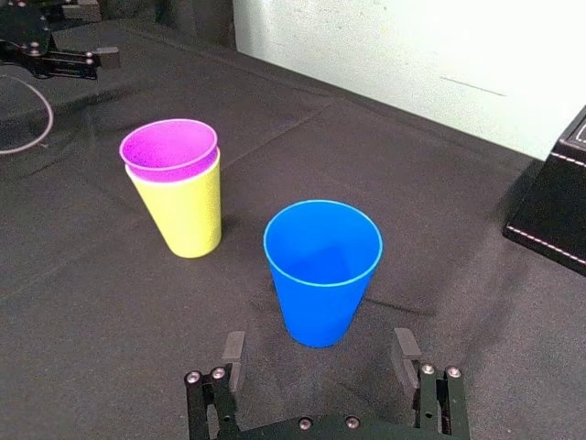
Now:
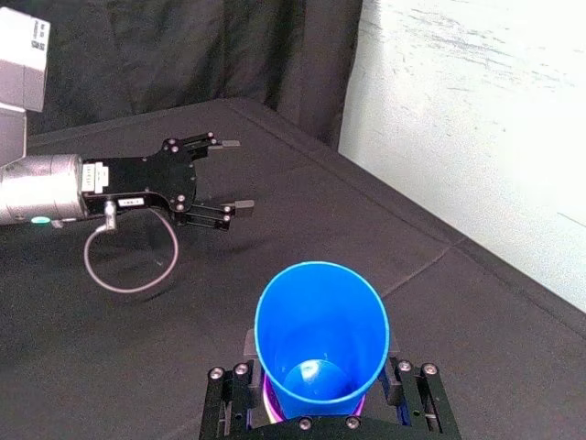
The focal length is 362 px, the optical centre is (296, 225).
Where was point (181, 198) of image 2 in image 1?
[35, 44]
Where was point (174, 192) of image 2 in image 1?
[25, 40]
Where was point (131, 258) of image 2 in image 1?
[12, 146]
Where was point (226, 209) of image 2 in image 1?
[88, 54]
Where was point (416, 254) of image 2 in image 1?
[302, 108]
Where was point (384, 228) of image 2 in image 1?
[272, 95]
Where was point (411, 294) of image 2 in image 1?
[296, 135]
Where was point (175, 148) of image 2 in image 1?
[22, 4]
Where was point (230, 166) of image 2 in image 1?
[117, 69]
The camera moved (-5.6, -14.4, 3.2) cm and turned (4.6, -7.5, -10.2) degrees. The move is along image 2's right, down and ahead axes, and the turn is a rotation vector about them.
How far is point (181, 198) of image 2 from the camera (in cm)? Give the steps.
In image 1: (35, 44)
Lens distortion: small
With the camera's turn undone = (35, 44) rotated by (-4.6, 7.5, 10.2) degrees = (138, 56)
Shift in y = 56 - 198 = -142 px
Pixels from centre = 56 - 225 = -169 px
Depth = (focal length * move down - pixels from centre * move ahead) / shift = (362 * (-14.4) - (-169) * 3.2) / (-142) = (-5212.8 - (-540.8)) / (-142) = -4672 / (-142) = 32.9 cm
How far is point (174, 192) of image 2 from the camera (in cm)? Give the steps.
In image 1: (25, 40)
Lens distortion: small
With the camera's turn undone = (25, 40) rotated by (-4.6, 7.5, 10.2) degrees = (130, 52)
Shift in y = 52 - 192 = -140 px
Pixels from centre = 52 - 225 = -173 px
Depth = (focal length * move down - pixels from centre * move ahead) / shift = (362 * (-14.4) - (-173) * 3.2) / (-140) = (-5212.8 - (-553.6)) / (-140) = -4659.2 / (-140) = 33.3 cm
